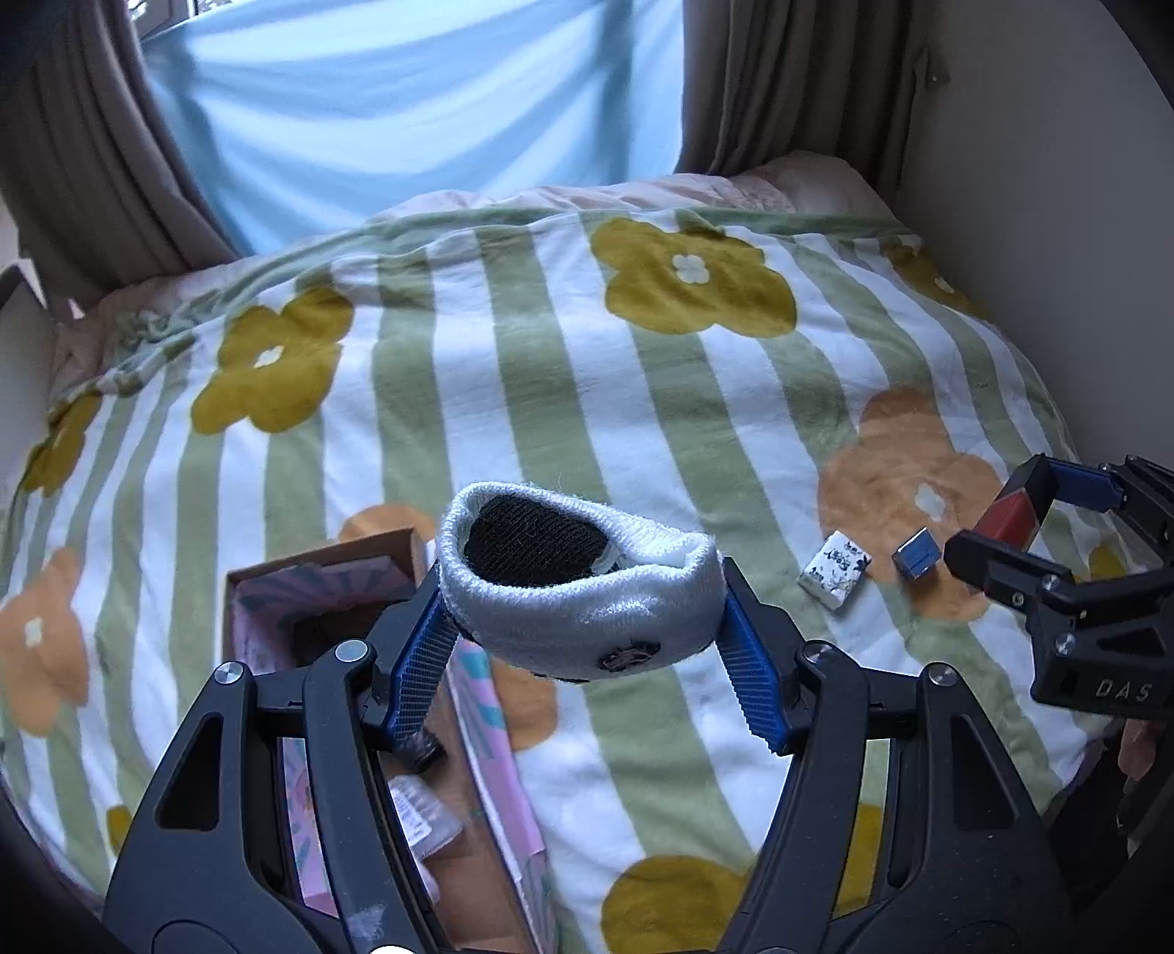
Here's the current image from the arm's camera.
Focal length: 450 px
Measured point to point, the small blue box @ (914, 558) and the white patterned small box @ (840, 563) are 8.0 cm apart.
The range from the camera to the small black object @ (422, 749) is 25.3 cm.
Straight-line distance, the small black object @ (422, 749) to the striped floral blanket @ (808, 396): 47.5 cm.
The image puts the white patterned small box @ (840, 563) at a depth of 34.2 cm.
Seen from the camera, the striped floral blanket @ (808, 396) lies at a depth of 43.2 cm.
